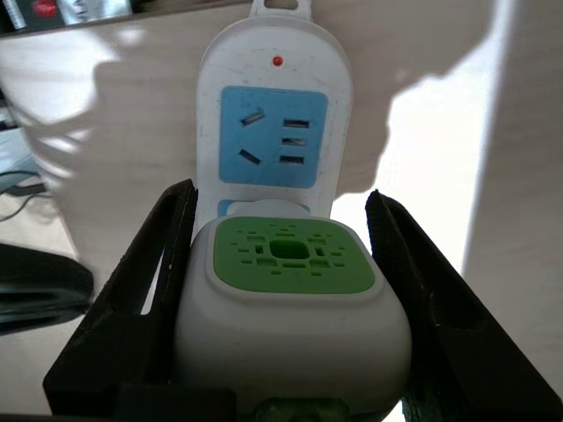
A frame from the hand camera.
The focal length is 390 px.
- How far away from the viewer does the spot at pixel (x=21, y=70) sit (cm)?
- Depth: 14.7 centimeters.
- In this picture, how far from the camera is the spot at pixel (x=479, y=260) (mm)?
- About 220 millimeters.
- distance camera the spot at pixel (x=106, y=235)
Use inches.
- Estimated at 7.6 inches.
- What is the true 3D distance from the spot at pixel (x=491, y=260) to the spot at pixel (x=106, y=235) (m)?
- Estimated: 0.204 meters.
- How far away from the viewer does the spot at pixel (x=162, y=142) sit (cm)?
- Close to 16.8 centimeters.
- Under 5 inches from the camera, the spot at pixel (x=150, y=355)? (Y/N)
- Y
